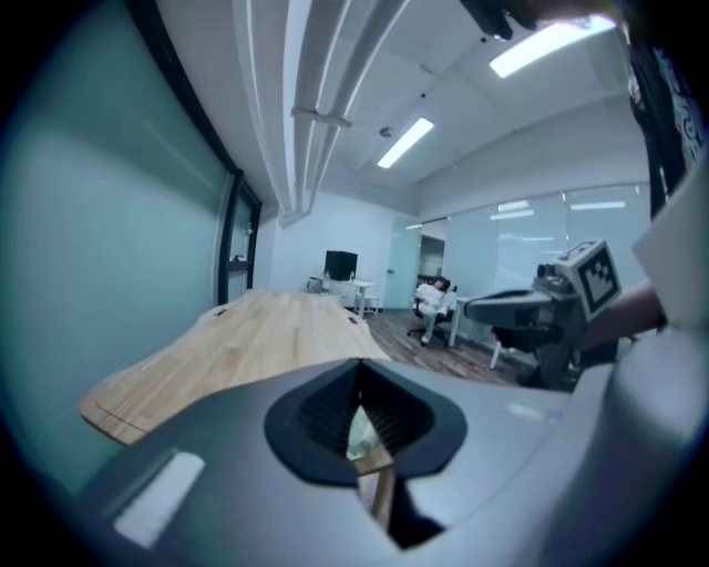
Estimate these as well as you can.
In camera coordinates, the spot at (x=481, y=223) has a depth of 2650 millimetres.
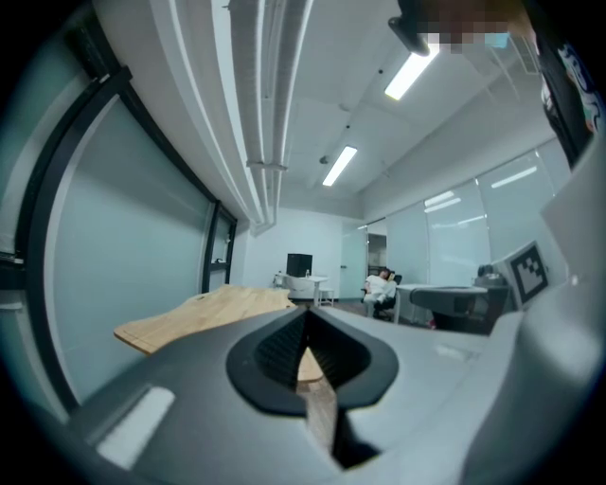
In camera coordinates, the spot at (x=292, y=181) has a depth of 4193 millimetres.
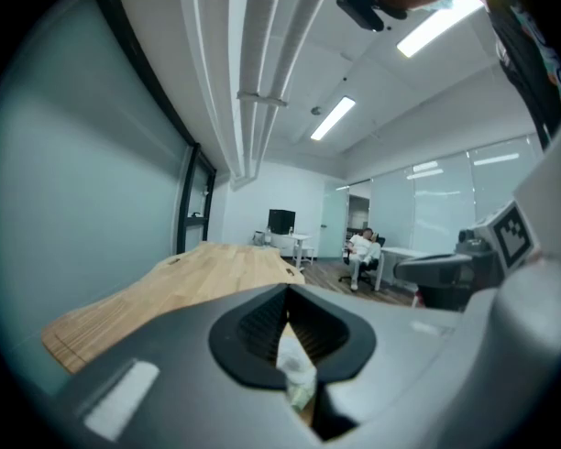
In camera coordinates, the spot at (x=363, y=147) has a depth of 3375 millimetres.
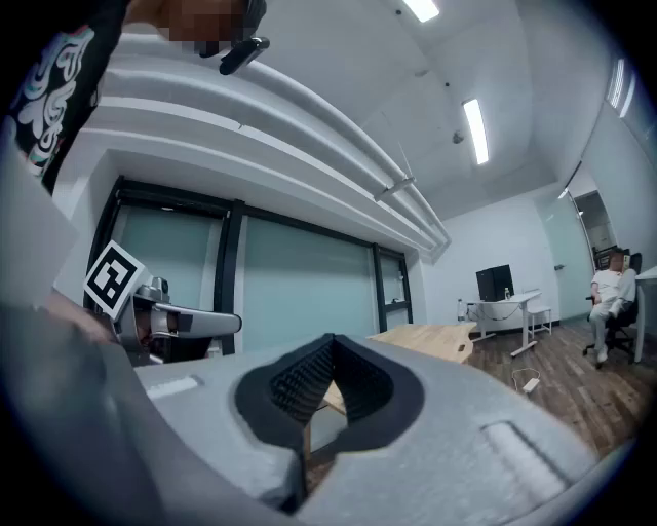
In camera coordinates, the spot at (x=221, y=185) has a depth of 839 millimetres.
